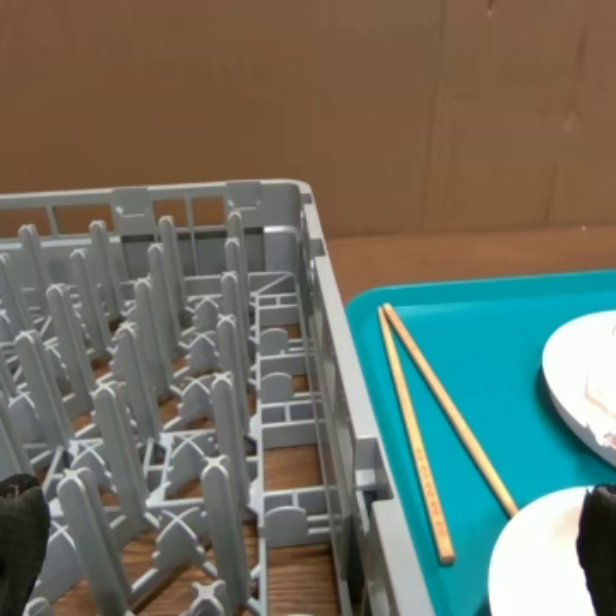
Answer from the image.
fingers to the chopsticks at pixel (414,428) how far Answer: approximately 254 mm
Horizontal alignment with the plate at pixel (567,363) requires moving which way, left or right? Answer: right
How much does the wrist need to advance for the fingertips to be even with the plate at pixel (567,363)? Answer: approximately 249 mm
